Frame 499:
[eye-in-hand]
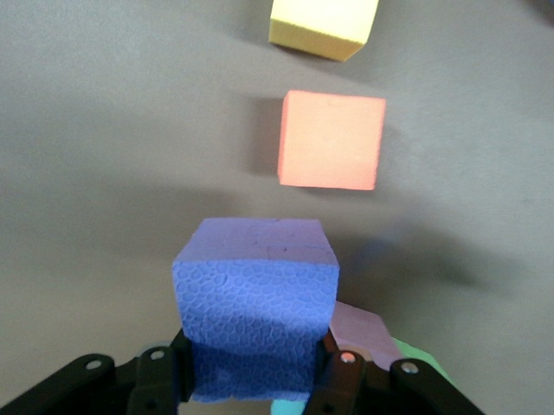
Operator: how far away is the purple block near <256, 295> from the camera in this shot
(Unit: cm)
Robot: 12 cm
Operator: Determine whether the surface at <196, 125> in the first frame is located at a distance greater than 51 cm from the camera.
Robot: No
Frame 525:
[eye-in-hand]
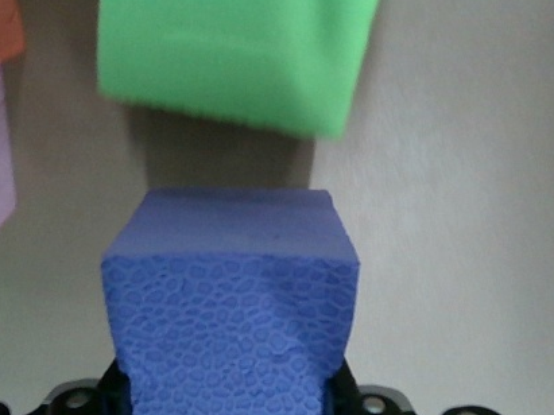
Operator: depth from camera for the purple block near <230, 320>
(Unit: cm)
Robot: 12 cm
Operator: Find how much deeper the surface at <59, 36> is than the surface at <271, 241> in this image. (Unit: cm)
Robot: 5 cm
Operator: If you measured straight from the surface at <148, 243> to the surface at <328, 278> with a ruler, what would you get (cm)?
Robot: 4 cm
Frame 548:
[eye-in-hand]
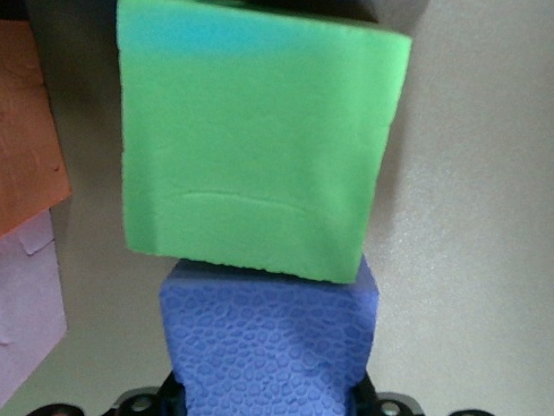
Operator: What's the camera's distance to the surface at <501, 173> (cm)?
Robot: 15 cm
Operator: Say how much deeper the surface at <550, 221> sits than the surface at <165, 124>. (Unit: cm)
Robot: 6 cm
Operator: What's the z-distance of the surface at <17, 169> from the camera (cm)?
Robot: 14 cm
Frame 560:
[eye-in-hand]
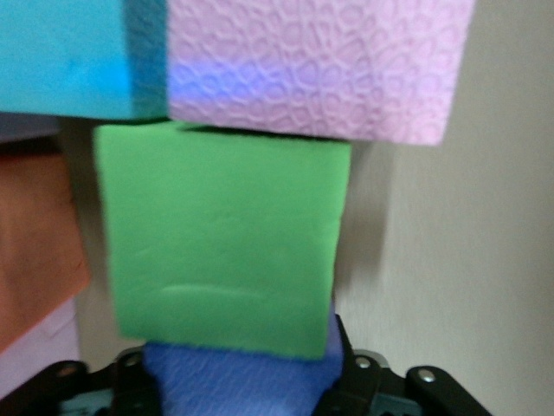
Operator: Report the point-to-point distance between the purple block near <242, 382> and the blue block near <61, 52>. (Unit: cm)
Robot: 9 cm
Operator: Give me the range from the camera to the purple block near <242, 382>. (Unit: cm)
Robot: 9 cm
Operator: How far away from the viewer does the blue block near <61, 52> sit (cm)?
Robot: 7 cm
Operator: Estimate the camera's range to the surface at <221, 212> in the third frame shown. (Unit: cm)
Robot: 10 cm
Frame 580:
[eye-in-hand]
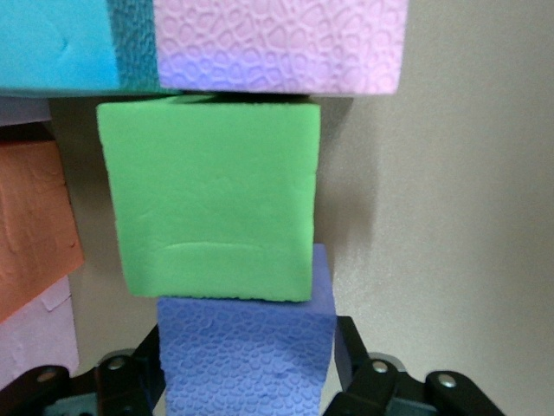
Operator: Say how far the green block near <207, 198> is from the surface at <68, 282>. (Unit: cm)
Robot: 13 cm
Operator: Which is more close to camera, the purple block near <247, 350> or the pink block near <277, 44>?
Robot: The pink block
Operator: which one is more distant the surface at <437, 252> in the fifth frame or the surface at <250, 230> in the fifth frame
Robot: The surface at <437, 252> in the fifth frame
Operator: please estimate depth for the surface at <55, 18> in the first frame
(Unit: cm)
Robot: 24 cm
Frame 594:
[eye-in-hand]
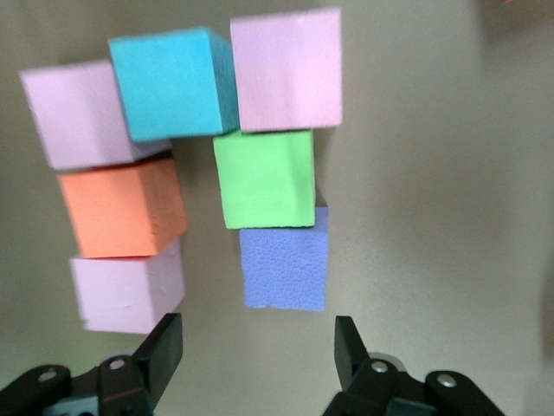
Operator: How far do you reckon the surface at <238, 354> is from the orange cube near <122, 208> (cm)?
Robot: 18 cm
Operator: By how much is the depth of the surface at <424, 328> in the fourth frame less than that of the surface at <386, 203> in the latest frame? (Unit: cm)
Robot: 11 cm
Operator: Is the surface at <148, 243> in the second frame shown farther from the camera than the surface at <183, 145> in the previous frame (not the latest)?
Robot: Yes
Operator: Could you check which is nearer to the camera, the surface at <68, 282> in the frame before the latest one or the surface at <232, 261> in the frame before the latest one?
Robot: The surface at <232, 261> in the frame before the latest one
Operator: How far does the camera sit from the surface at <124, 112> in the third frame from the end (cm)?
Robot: 8 cm
